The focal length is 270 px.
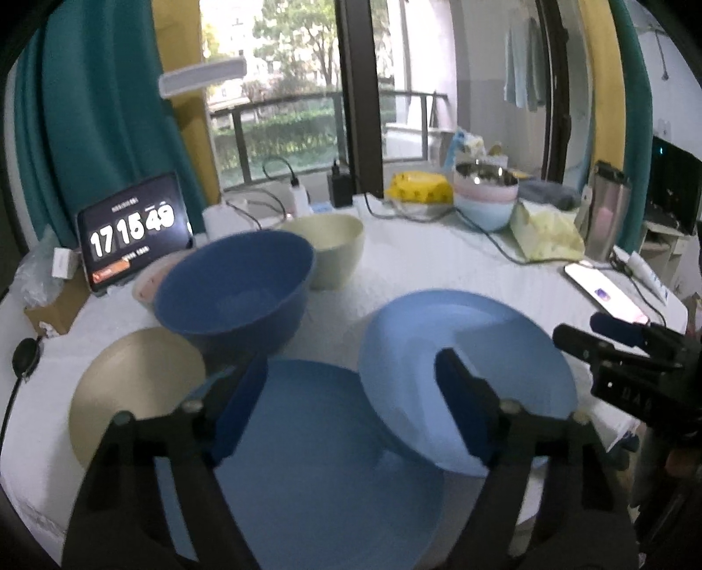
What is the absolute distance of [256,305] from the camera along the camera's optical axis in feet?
0.97

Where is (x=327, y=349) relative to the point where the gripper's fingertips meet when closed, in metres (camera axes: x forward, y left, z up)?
(0.129, 0.021, -0.030)

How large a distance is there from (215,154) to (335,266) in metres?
0.37

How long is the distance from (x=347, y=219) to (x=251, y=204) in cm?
26.4

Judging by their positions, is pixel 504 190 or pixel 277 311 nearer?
pixel 277 311

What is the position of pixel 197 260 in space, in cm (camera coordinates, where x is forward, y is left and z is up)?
(27.2, 17.3, 2.6)

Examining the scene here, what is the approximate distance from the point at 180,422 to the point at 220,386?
21mm

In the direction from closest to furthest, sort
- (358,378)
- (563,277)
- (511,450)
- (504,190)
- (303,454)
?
(511,450)
(303,454)
(358,378)
(563,277)
(504,190)

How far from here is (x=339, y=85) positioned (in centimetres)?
56.2

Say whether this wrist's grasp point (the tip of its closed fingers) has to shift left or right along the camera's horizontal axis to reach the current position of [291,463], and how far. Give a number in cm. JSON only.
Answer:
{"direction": "left", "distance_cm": 4.1}

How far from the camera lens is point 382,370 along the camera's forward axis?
0.625 ft

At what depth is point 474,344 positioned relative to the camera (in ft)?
0.75

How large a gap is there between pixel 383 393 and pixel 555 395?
6.13 inches

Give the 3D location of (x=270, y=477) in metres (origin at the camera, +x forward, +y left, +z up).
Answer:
(0.151, 0.056, -0.140)

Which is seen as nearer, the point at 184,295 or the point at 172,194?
the point at 184,295

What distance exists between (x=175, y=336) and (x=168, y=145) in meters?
0.37

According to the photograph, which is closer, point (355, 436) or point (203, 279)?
point (355, 436)

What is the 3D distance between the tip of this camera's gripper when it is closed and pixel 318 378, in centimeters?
8.8

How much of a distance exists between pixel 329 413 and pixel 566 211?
21.20 inches

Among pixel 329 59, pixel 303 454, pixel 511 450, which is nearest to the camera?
pixel 511 450

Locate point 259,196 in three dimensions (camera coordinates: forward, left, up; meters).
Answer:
(0.484, 0.174, 0.168)

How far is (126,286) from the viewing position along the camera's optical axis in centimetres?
37.8

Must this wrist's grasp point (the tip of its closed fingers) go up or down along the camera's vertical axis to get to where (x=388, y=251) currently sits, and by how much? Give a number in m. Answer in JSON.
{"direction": "up", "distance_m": 0.082}

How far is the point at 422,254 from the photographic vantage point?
392mm

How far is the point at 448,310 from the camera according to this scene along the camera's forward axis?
0.826ft

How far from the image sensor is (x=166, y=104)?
1.028 feet

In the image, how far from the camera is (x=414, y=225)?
0.48m
